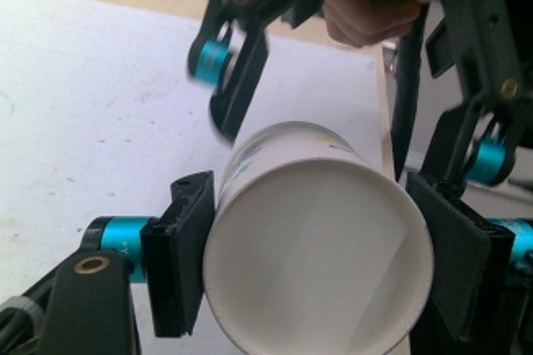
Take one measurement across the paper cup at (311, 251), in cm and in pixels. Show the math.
Actual span: about 5.3 cm
Edge pixels: (212, 226), (430, 281)
Span in pixels = sqrt((430 - 212)^2 + (281 - 226)^2) = 225 px
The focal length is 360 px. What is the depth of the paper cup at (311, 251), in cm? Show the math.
Distance = focal length * actual span / span in pixels = 360 * 5.3 / 225 = 8.5 cm
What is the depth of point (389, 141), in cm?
31.9
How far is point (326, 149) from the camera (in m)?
0.087
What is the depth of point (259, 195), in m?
0.082
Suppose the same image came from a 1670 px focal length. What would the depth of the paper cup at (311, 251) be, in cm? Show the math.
Distance = focal length * actual span / span in pixels = 1670 * 5.3 / 225 = 39.3 cm
